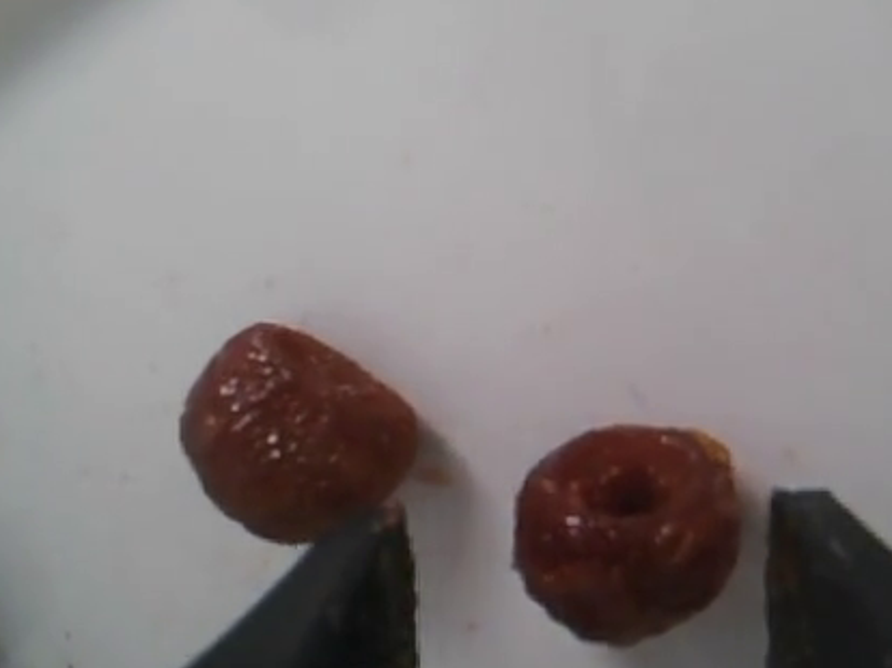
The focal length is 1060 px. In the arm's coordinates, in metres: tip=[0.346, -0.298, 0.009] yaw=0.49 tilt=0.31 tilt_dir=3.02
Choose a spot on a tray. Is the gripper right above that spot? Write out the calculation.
Tray: pixel (681, 126)
Spot straight below the gripper: (586, 573)
Gap right in the picture ≈ 0.006 m
Gap up in the picture ≈ 0.050 m
Picture right, in the arm's axes = (cos(yaw), sin(yaw)) = (cos(0.49), sin(0.49)) = (0.882, 0.471)
Picture up, in the arm's axes = (-sin(yaw), cos(yaw)) = (-0.471, 0.882)
Move = gap right × picture right + gap up × picture up = 0.006 × (0.882, 0.471) + 0.050 × (-0.471, 0.882) = (-0.018, 0.047) m
New position = tip + move = (0.346, -0.298) + (-0.018, 0.047) = (0.328, -0.251) m
Length of the move = √((-0.018)² + 0.047²) = 0.050 m
Lined up (within 0.02 m)? 0.050 ≥ 0.02, so no
